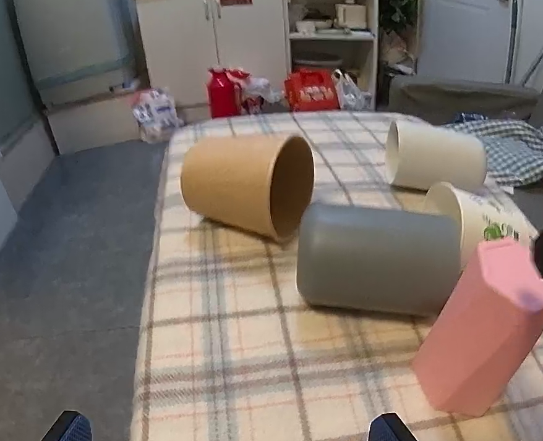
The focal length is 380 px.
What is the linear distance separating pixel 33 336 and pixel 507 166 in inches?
53.16

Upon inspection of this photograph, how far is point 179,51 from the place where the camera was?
1.749m

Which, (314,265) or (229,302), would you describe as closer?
(314,265)

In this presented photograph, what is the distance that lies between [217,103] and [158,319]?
1.507 metres

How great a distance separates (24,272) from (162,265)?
1.080m

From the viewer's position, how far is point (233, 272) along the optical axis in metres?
0.292

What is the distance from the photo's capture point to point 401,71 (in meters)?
2.124

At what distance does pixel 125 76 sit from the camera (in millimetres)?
1707

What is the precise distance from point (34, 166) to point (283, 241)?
173.7cm

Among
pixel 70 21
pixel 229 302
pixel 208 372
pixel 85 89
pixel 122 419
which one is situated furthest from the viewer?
pixel 85 89

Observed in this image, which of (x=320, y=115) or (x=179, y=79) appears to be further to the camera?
(x=179, y=79)

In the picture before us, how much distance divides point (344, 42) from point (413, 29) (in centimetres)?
44.7

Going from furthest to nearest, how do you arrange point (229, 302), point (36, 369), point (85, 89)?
1. point (85, 89)
2. point (36, 369)
3. point (229, 302)

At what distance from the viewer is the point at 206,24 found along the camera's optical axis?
5.549 feet

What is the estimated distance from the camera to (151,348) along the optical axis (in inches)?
9.22

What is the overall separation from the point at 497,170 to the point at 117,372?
1066 millimetres

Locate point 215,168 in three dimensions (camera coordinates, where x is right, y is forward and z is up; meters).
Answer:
(-0.043, 0.299, 0.042)

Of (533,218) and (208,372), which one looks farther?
(533,218)

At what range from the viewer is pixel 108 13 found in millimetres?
1484

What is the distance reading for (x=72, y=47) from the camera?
5.040 ft

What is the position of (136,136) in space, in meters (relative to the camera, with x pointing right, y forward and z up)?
(-0.680, 1.870, 0.462)

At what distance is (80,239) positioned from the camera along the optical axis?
3.982 ft

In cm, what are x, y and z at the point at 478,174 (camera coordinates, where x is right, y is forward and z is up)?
(21.5, 35.6, 5.9)
